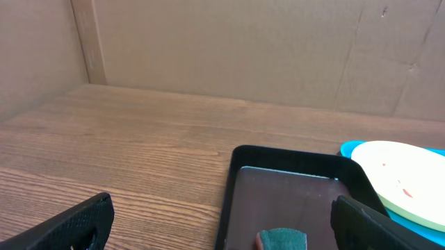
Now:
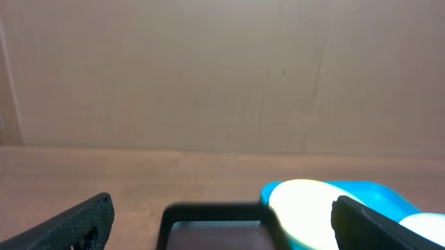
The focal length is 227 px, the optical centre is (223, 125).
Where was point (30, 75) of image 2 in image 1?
[111, 15]
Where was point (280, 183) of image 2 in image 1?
[363, 142]
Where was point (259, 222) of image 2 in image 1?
[337, 180]
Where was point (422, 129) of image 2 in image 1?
out of view
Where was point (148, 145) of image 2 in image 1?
[215, 92]
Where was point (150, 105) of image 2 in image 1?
[220, 48]
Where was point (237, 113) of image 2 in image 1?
[315, 61]
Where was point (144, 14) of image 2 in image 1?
out of view
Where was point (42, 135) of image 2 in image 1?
[121, 76]
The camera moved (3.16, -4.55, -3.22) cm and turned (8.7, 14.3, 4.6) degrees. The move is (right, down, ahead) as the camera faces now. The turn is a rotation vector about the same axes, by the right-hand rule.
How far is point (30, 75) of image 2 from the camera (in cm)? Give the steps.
In image 1: (111, 15)
Lens distortion: small
With the camera's turn undone = (111, 15) rotated by (-8.7, -14.3, -4.6) degrees = (31, 52)
Disparity in y = 52 - 75 = -23 px
Pixels from centre = 52 - 125 = -73 px
Depth = (focal length * move down - pixels from centre * move ahead) / disparity = (227 * (-4.55) - (-73) * (-3.22)) / (-23) = (-1032.85 - 235.06) / (-23) = -1267.91 / (-23) = 55.1 cm
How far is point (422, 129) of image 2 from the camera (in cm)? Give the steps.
In image 1: out of view, so can't triangulate
Estimated depth ≈ 69.6 cm
